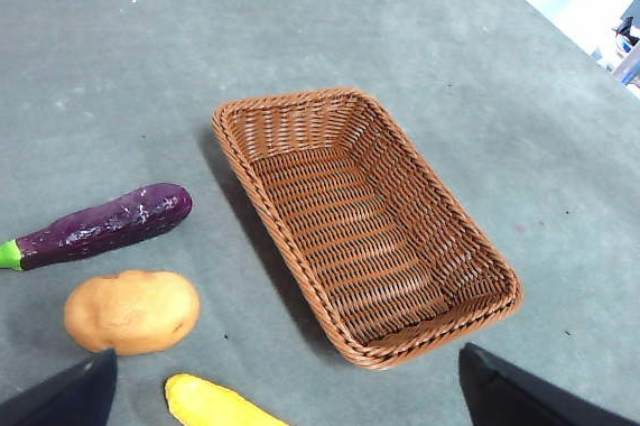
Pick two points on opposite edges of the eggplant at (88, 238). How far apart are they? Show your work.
Actual size: about 3.7 cm
Opposite edges: (79, 211), (94, 254)
Size in the image = sqrt((94 - 79)^2 + (254 - 211)^2) = 46 px
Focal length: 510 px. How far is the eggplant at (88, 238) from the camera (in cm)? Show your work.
Depth = focal length * actual size / size in the image = 510 * 3.7 / 46 = 41.0 cm
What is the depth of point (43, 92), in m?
0.528
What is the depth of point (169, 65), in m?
0.605
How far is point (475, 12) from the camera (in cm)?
90.1
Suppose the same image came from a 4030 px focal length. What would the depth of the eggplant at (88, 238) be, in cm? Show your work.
Depth = focal length * actual size / size in the image = 4030 * 3.7 / 46 = 324.2 cm
